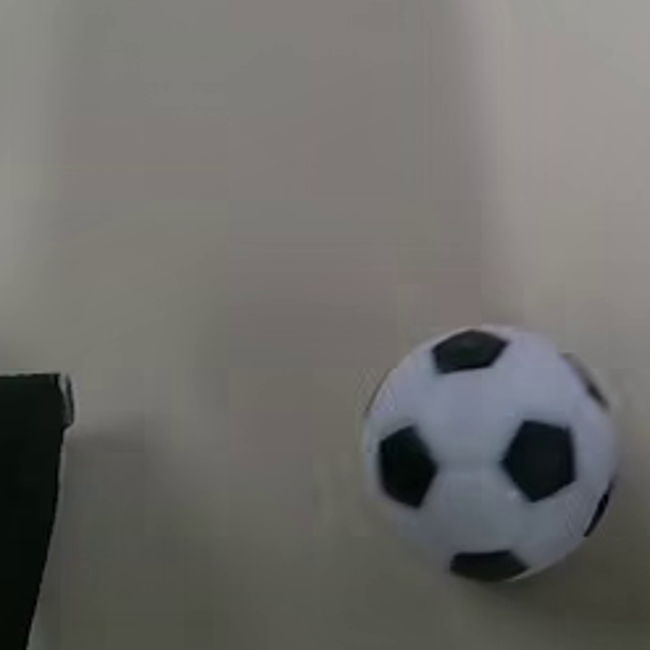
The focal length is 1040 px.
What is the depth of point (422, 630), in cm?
9.4
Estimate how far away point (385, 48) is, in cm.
12.5
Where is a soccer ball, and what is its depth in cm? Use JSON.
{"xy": [490, 453], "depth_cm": 8.6}
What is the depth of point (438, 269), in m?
0.112
